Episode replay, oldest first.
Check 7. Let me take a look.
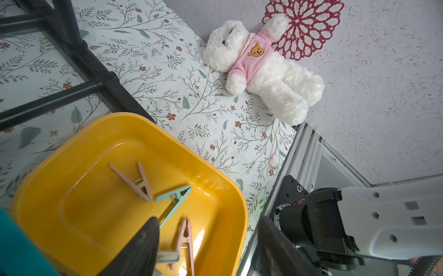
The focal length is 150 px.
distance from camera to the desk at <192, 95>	36 centimeters
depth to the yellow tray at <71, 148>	19 centimeters
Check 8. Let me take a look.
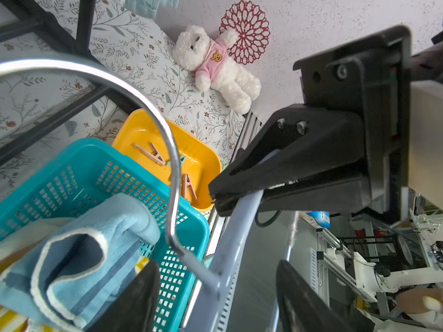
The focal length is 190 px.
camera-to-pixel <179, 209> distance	34 centimeters
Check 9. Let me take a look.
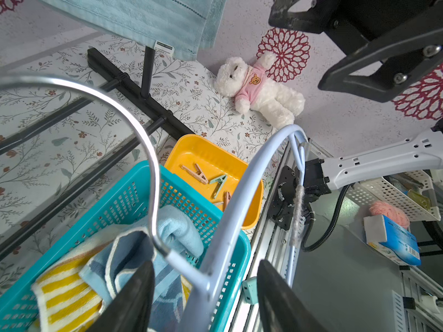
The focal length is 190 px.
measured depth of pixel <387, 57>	13 centimeters
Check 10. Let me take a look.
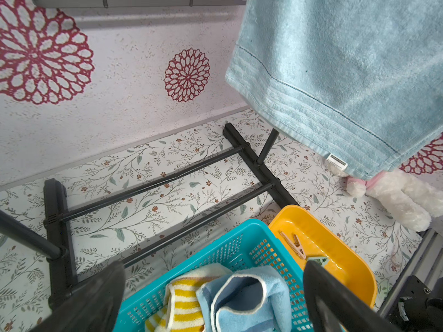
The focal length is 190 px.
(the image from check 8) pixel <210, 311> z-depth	7 centimeters
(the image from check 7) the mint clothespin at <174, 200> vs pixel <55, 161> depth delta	7 centimeters
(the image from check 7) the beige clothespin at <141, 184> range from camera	24 centimeters
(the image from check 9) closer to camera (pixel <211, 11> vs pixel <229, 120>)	pixel <211, 11>
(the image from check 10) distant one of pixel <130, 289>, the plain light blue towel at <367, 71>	pixel <130, 289>
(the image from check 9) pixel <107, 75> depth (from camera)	48 centimeters
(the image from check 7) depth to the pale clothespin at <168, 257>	21 centimeters
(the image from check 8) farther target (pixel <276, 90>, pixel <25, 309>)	pixel <276, 90>
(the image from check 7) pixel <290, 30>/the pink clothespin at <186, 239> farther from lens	pixel <290, 30>
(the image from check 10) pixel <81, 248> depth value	41 centimeters
